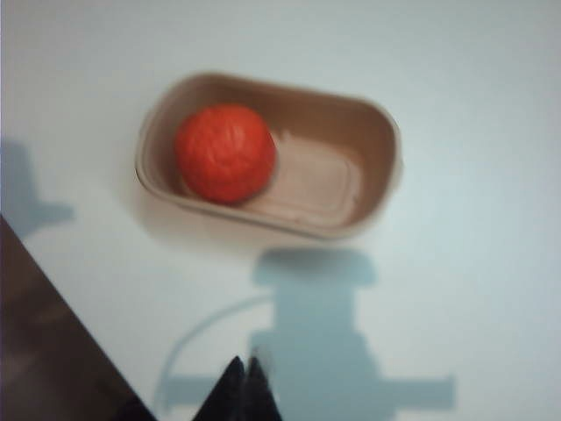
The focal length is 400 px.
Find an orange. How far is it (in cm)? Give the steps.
Position in the image: (224, 145)
Edge pixels: (210, 107), (241, 200)
Span in pixels = √((241 - 210)² + (200 - 107)²) = 98 px
Real span ≈ 7.0 cm
Depth = focal length · real span / span in pixels = 400 · 7.0 / 98 = 28.6 cm
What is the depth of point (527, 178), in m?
0.31
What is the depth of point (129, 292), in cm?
31.4
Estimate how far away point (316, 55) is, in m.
0.37
